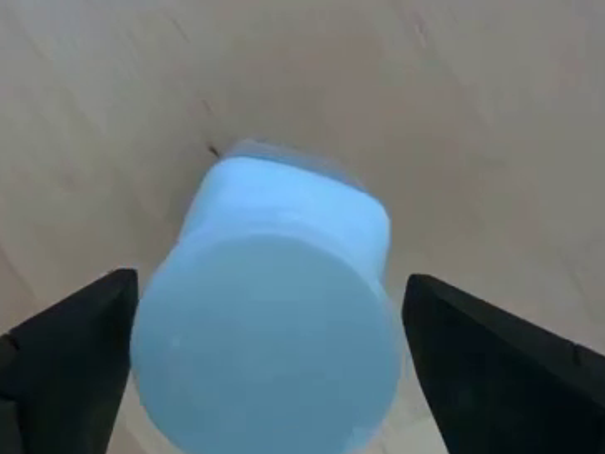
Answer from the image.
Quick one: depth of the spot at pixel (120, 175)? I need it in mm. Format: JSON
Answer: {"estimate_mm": 154}
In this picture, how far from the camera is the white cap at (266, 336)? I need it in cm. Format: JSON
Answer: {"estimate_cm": 7.5}
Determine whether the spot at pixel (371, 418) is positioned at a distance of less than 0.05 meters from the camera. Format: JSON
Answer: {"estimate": false}
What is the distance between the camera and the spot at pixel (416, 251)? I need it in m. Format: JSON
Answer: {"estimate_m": 0.163}
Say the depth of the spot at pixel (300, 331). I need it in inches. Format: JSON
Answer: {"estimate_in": 3.0}
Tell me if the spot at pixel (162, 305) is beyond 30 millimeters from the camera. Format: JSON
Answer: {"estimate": true}
